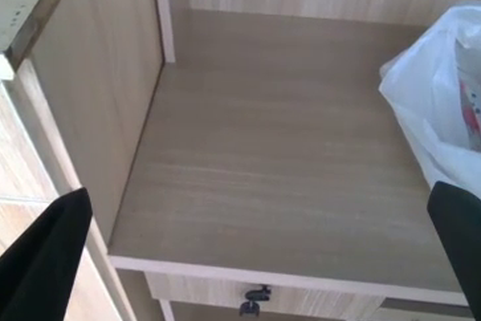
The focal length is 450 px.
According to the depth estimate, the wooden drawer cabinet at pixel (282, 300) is 0.543 meters from the camera.
